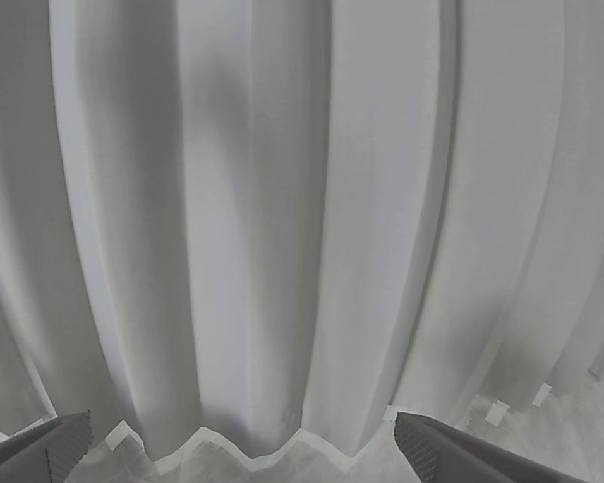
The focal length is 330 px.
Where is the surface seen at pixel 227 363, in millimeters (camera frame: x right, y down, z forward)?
(-124, 213, 538)

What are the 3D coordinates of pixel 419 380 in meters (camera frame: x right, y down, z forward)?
(0.269, 0.302, 0.691)

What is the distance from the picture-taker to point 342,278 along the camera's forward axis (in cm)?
52.5

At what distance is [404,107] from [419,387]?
586 millimetres

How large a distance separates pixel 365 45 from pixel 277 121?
163mm

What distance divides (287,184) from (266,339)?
0.24 meters

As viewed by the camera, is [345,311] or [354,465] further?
[354,465]

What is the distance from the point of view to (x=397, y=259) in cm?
47.4

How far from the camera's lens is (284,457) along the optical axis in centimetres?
62.9

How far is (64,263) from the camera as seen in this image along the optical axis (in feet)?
1.47

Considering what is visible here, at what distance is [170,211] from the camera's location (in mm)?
454

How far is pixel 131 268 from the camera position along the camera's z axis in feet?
1.36

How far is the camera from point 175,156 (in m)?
0.44

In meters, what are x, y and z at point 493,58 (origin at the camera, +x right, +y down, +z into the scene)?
(0.311, -0.283, 0.456)

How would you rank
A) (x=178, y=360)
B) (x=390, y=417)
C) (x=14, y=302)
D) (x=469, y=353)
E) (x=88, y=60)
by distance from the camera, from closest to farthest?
(x=88, y=60) → (x=14, y=302) → (x=178, y=360) → (x=469, y=353) → (x=390, y=417)

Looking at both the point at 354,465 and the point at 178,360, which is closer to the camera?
the point at 178,360

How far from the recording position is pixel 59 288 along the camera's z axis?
17.42 inches

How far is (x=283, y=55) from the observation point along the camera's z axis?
0.37 meters

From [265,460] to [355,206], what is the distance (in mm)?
552

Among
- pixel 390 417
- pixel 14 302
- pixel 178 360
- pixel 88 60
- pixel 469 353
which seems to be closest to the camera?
pixel 88 60

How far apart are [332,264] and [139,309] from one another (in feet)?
1.00

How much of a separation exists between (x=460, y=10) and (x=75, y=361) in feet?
2.92
